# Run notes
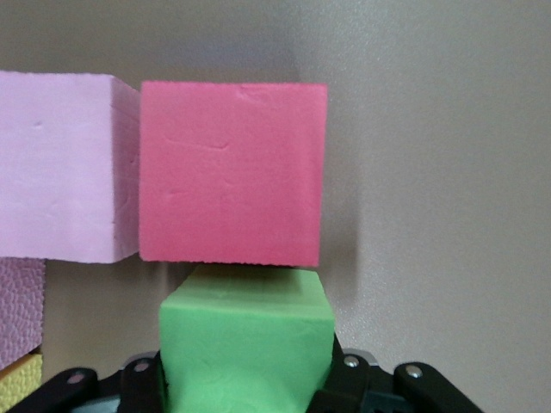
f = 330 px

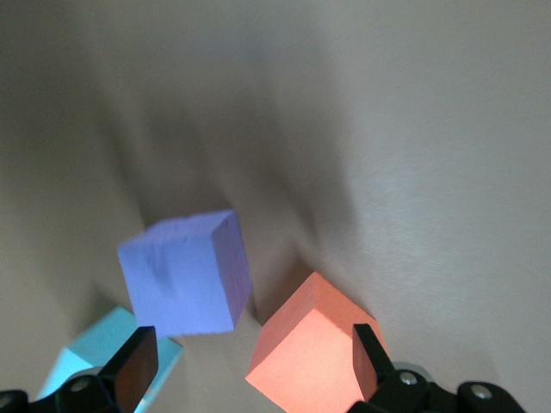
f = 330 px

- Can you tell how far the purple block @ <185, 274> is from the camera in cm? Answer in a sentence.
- From where the picture was taken, the purple block @ <185, 274> is about 18.5 centimeters away.
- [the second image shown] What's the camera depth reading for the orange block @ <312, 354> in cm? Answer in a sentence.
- The orange block @ <312, 354> is at a depth of 18.5 centimeters.
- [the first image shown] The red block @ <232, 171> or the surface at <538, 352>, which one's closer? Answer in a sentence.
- Of the surface at <538, 352> and the red block @ <232, 171>, the camera is closer to the red block @ <232, 171>.
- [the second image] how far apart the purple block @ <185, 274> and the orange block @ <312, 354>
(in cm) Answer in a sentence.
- From the purple block @ <185, 274> to the orange block @ <312, 354> it is 8.3 centimeters.
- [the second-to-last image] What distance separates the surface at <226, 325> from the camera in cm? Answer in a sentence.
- Looking through the camera, the surface at <226, 325> is about 11.1 centimeters away.
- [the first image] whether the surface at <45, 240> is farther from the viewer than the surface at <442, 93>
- Nope
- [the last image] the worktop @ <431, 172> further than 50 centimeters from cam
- Nope
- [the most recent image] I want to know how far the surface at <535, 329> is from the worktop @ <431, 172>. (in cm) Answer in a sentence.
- Taking depth into account, the surface at <535, 329> and the worktop @ <431, 172> are 13.2 centimeters apart.
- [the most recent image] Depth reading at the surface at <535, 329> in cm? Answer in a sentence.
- In camera coordinates, the surface at <535, 329> has a depth of 22.5 centimeters.
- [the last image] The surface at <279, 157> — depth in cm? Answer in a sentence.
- The z-distance from the camera to the surface at <279, 157> is 22.5 centimeters.
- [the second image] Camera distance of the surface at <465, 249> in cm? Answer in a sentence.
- The surface at <465, 249> appears at a camera distance of 22.1 centimeters.
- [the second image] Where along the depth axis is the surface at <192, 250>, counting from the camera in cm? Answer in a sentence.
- The surface at <192, 250> sits 18.2 centimeters from the camera.
